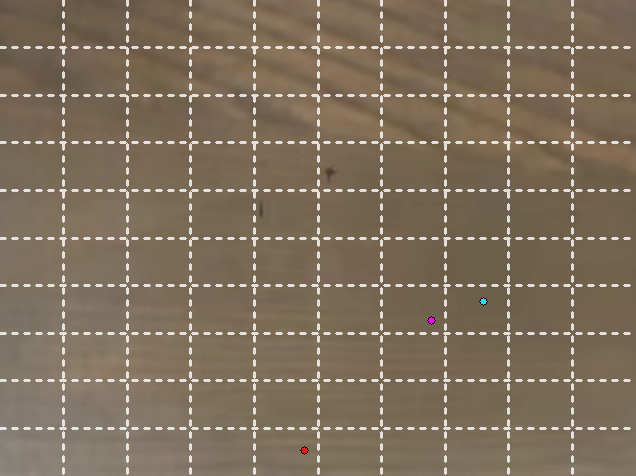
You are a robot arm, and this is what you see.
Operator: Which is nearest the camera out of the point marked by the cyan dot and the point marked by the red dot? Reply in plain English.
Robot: I'd say the point marked by the red dot.
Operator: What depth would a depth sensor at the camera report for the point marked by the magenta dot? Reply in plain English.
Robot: Somewhere near 16.0in.
